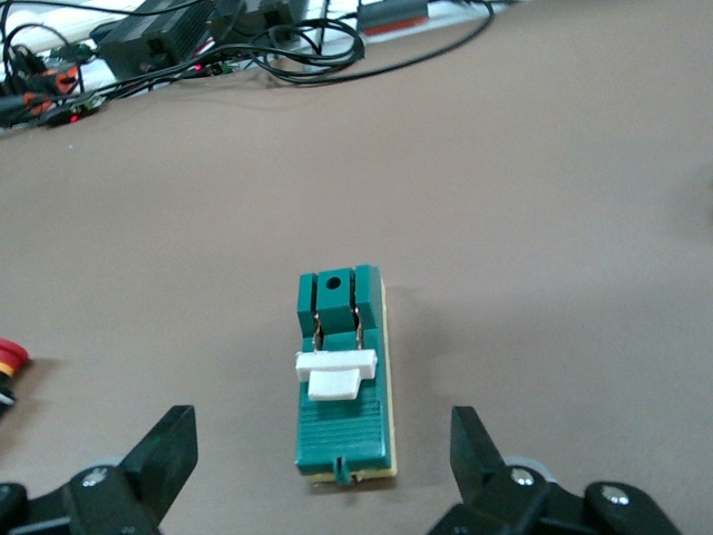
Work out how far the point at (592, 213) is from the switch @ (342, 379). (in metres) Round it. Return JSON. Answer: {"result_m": 0.21}
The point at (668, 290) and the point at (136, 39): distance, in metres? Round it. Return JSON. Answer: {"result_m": 0.71}
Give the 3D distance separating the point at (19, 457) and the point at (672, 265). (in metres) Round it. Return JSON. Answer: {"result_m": 0.41}
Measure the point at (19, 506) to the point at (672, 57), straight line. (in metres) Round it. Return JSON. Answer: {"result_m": 0.52}
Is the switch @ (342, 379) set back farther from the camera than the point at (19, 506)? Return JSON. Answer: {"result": true}
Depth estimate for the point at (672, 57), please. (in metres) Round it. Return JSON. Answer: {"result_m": 0.39}
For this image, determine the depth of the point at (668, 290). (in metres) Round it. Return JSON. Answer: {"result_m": 0.24}
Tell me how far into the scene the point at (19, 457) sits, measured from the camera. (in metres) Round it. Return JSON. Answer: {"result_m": 0.27}
